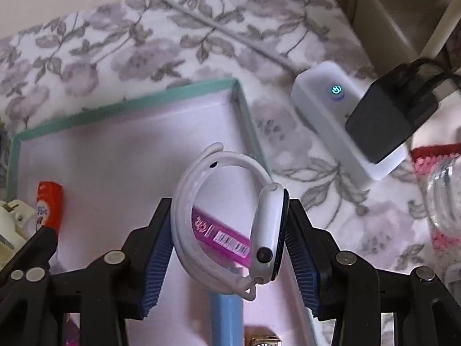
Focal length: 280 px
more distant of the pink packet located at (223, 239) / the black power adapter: The pink packet
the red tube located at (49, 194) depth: 199 mm
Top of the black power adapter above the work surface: 101 mm
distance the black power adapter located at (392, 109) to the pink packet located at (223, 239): 144 mm
